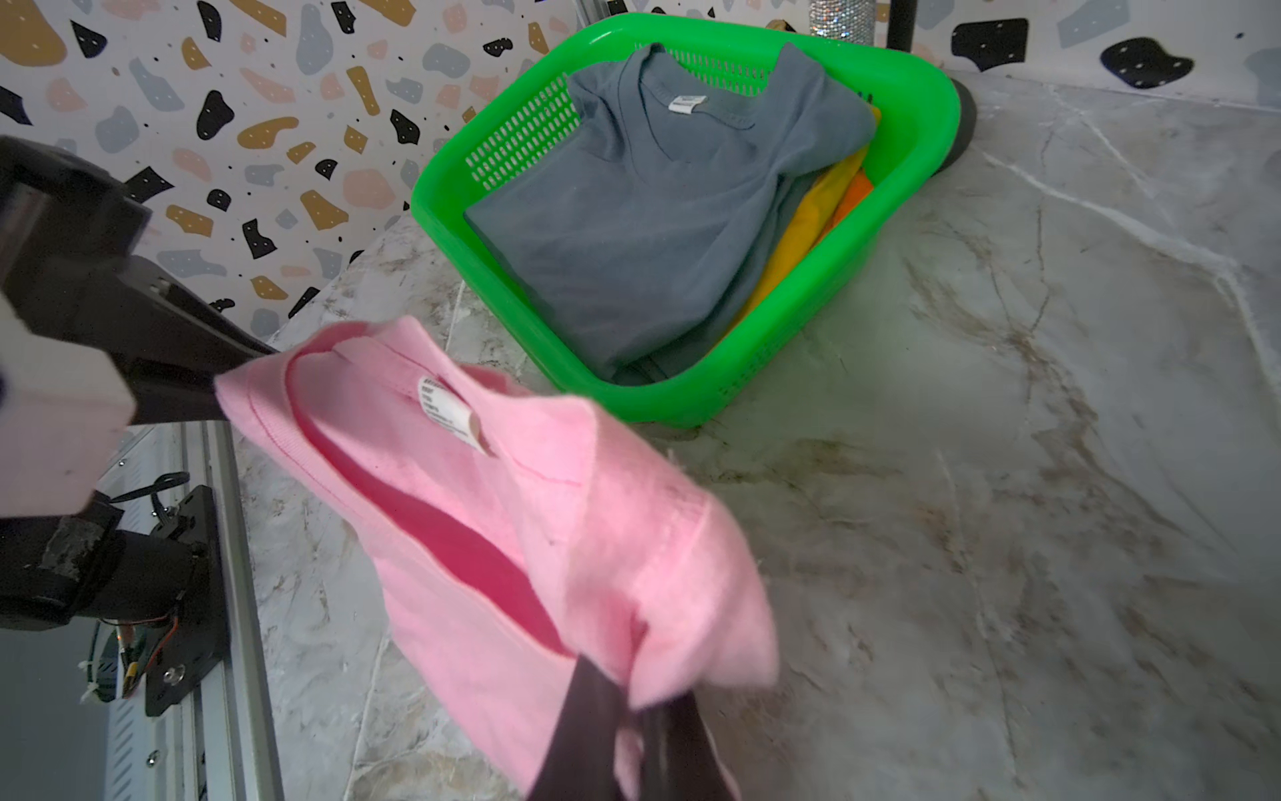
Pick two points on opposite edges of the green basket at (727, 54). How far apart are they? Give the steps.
Physical size ≈ 26.8 cm
Edges: (519, 343), (816, 38)
Apparent size = sqrt((816 - 519)^2 + (343 - 38)^2) = 426 px
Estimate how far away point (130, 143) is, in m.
0.472
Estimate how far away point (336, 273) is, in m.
0.645
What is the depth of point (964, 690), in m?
0.197
